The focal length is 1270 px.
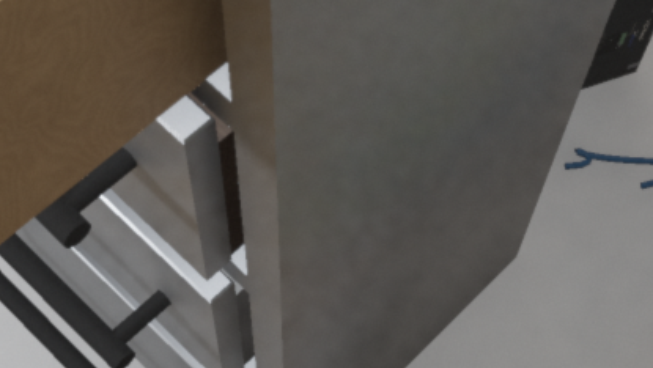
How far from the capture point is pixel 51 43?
0.285m

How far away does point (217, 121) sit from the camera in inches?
15.42

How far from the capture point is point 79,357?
0.646m

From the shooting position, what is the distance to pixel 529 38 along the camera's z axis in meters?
0.461

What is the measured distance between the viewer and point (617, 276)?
75.3cm

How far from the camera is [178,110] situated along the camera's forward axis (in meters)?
0.371

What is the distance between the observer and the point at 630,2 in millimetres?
729

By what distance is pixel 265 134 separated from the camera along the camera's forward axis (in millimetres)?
346
